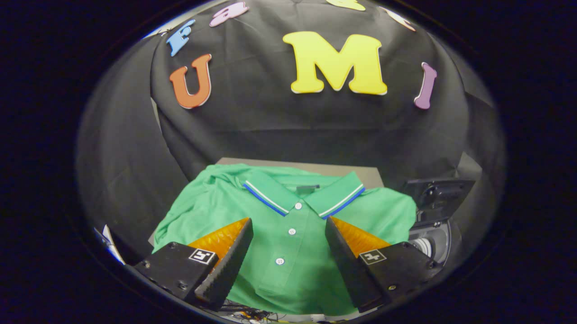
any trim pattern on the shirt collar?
Yes, the collar has white and blue stripes along its edge.
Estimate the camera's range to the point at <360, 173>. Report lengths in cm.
From where the picture was taken, the point at <360, 173> is about 26.1 cm away.
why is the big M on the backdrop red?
It isn't red, the big M is yellow.
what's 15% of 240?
15% of 240 is 36.
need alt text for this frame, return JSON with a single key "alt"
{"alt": "Fisheye view of a green polo shirt lying in front of a black cloth backdrop with colorful letters, with two gripper fingers in the foreground"}
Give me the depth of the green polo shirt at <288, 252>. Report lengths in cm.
The scene depth at the green polo shirt at <288, 252> is 12.6 cm.
